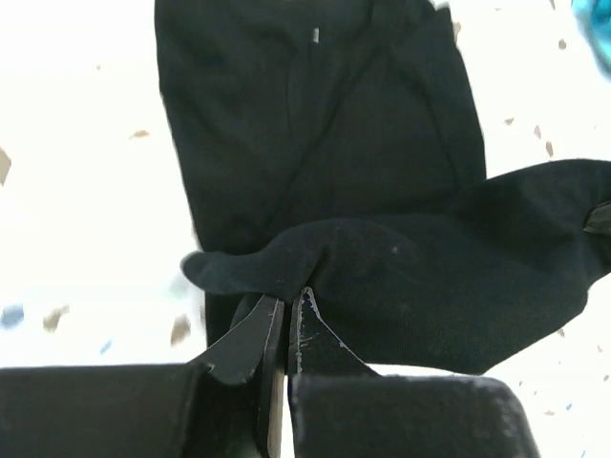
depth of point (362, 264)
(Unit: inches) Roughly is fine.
7 inches
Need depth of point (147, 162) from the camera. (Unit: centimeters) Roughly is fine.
24 centimeters
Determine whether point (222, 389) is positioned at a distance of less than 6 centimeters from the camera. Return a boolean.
True
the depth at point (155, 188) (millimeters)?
246 millimeters
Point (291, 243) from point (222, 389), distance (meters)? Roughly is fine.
0.12 meters
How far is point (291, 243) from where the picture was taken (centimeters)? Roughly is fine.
17 centimeters
